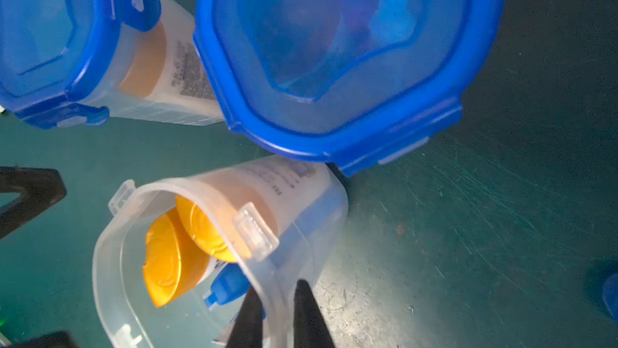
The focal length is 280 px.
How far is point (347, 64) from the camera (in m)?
0.082
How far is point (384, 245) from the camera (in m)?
0.207
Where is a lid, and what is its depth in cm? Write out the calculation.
Pixel: (348, 8)
Edges: (194, 38), (492, 38)
Apparent span = 492 - 194 = 298 px
Physical span ≈ 8.3 cm
Depth = focal length * physical span / apparent span = 280 * 8.3 / 298 = 7.8 cm
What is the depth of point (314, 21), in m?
0.087
